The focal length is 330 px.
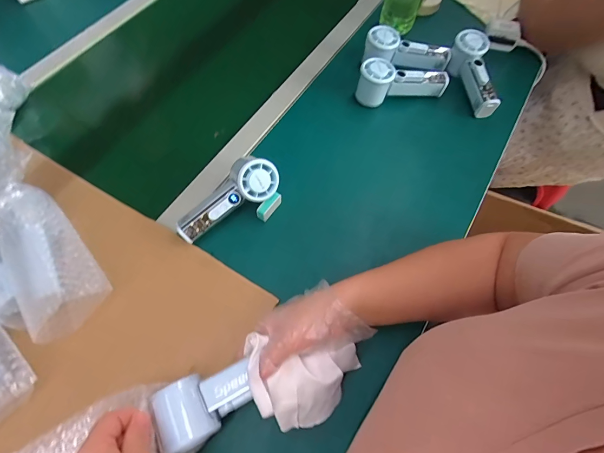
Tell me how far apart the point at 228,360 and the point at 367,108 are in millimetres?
461

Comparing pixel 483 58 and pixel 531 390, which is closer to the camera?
pixel 531 390

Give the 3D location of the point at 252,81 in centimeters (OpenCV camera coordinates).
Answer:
(-18.8, -54.9, 125.7)

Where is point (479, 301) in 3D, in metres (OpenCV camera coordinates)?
(0.198, 0.083, 0.373)

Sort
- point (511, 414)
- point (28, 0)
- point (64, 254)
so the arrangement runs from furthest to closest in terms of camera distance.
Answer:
point (28, 0) > point (64, 254) > point (511, 414)

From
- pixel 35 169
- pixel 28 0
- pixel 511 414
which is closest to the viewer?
pixel 511 414

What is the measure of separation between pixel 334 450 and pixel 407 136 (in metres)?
0.50

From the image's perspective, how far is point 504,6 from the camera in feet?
2.38

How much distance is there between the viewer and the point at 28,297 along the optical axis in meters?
0.39

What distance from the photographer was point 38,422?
0.37 metres

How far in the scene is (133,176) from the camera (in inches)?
53.10

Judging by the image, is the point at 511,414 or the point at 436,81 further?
the point at 436,81

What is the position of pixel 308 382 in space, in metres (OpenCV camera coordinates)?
(0.006, 0.158, 0.339)

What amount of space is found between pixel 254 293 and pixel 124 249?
0.613 ft

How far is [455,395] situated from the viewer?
24.5 centimetres

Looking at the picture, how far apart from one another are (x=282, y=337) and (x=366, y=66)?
443 millimetres

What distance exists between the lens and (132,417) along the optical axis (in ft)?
1.02

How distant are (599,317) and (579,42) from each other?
652 mm

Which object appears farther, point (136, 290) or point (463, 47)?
point (463, 47)

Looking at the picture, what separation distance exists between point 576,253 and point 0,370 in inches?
22.21

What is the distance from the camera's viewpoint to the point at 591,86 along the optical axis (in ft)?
2.24

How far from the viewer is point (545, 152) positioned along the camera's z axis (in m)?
0.78

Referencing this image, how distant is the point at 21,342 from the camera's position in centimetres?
38.7
